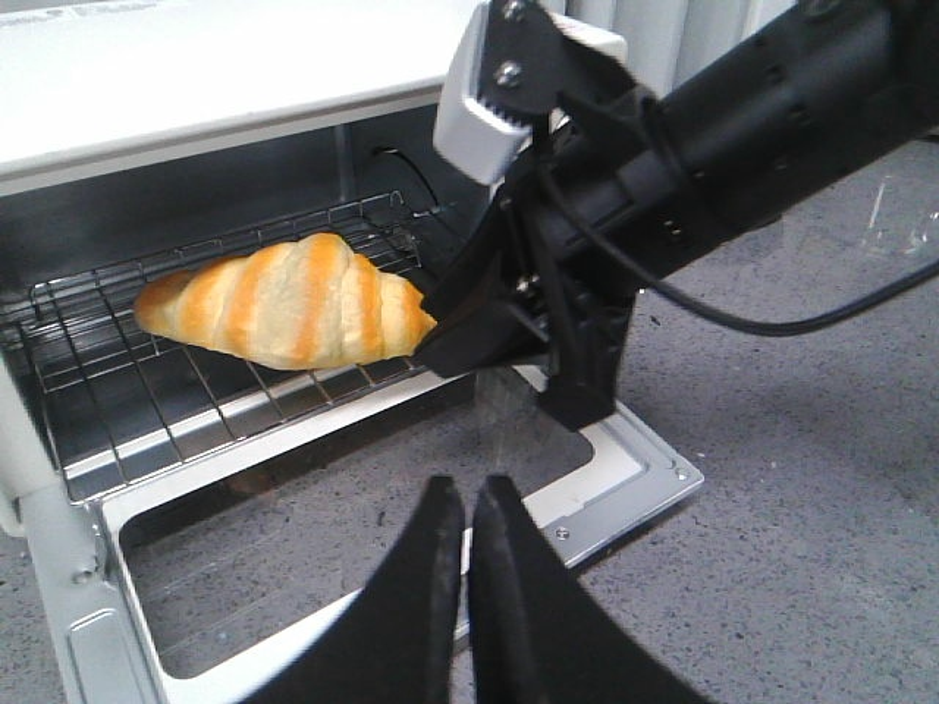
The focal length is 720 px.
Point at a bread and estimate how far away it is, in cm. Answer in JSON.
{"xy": [304, 304], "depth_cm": 32.7}
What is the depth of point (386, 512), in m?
0.380
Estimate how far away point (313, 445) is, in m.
0.418
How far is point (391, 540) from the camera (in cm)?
36.7
